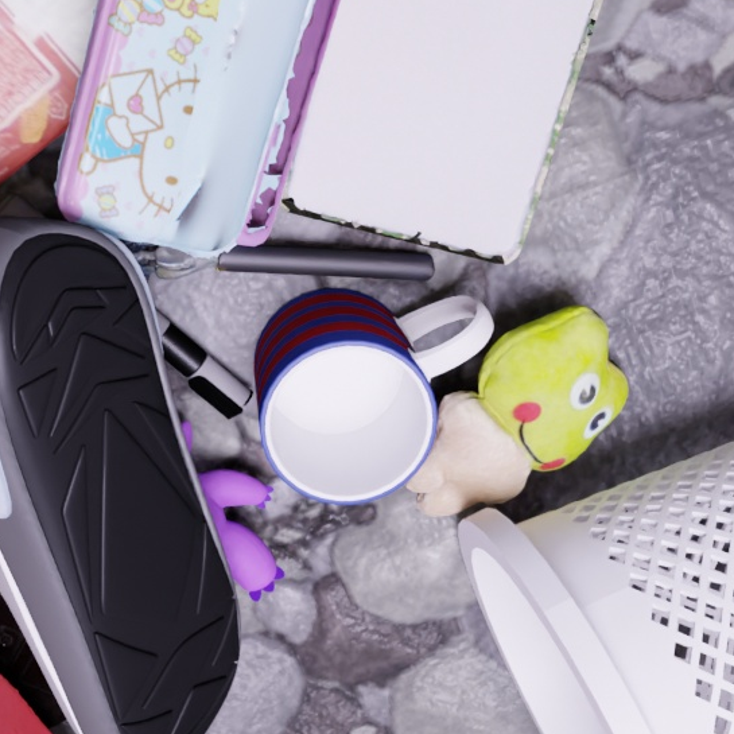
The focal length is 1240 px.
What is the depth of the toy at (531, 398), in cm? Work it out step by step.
Edge pixels: (607, 326), (423, 512)
Real size ~ 12.1 cm
Size in pixels = sqrt((607 - 423)**2 + (512 - 326)**2) = 262 px
Depth = focal length * real size / size in pixels = 1240 * 12.1 / 262 = 57.3 cm
